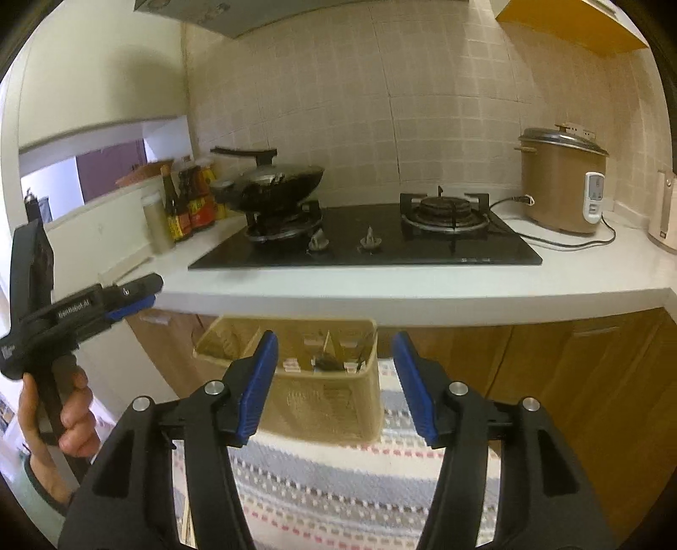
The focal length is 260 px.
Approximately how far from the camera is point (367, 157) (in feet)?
2.641

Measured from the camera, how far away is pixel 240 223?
2.754 ft

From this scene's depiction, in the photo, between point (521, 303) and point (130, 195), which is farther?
point (130, 195)

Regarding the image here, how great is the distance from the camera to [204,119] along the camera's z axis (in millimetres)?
834

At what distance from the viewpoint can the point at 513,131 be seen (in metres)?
0.623

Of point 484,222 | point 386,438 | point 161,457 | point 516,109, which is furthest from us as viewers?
point 516,109

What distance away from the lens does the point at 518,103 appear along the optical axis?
564 mm

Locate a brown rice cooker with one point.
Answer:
[559,186]

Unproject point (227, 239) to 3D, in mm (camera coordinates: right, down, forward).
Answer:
(-306, -100, 678)

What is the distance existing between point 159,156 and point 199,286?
0.939 m

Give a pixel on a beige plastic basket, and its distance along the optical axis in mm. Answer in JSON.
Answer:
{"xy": [339, 406], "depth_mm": 221}

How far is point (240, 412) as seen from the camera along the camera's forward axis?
0.068 meters

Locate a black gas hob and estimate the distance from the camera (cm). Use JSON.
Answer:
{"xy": [364, 250], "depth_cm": 47.2}

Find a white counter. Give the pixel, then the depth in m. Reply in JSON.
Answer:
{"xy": [381, 292], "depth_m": 0.353}

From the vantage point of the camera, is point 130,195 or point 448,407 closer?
point 448,407

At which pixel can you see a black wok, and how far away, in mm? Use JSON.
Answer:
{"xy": [279, 182], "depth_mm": 515}

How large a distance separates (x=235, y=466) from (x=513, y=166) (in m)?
1.046

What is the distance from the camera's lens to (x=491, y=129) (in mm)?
647

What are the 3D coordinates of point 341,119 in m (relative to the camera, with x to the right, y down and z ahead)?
(0.013, -0.516, 0.757)

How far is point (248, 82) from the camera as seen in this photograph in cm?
73.4

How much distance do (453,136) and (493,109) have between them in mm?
185

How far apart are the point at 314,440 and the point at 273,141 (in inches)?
36.03
